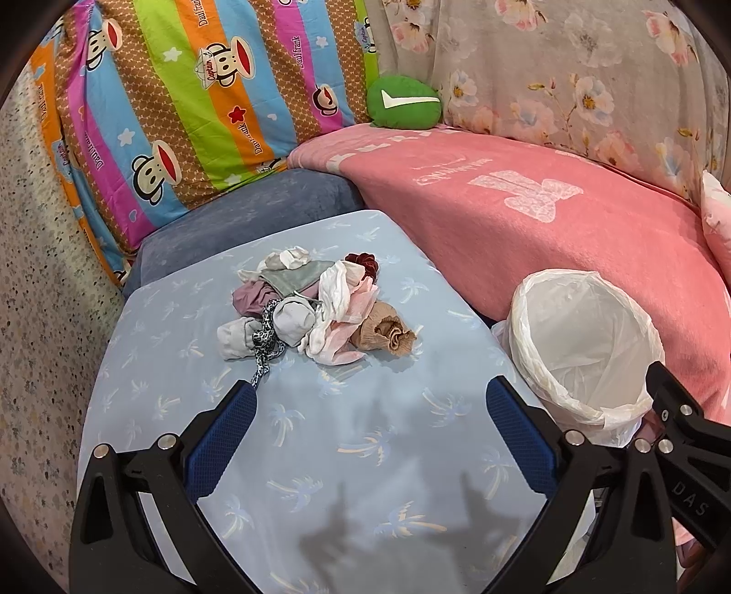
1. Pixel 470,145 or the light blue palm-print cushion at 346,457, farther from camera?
Pixel 470,145
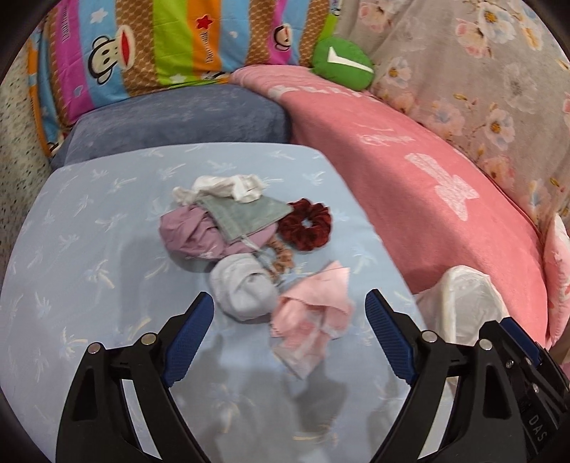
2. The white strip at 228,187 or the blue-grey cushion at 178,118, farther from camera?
The blue-grey cushion
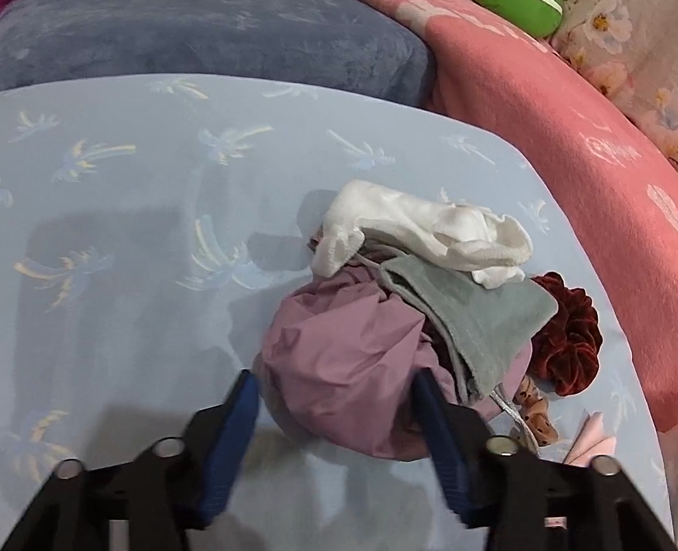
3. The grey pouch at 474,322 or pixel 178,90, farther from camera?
Pixel 178,90
